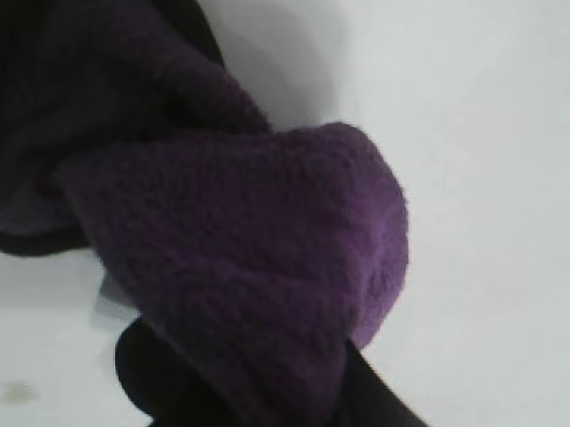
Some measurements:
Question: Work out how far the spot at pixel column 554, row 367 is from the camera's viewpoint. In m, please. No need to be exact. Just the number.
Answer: 0.25

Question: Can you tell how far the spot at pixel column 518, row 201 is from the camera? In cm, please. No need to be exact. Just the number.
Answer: 19

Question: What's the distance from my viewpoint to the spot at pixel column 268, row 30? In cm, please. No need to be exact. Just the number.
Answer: 14

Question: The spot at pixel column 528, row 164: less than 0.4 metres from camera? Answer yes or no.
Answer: yes

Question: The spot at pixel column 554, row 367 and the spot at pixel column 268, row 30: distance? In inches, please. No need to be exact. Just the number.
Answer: 7

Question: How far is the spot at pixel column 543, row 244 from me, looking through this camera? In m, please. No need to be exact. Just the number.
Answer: 0.20

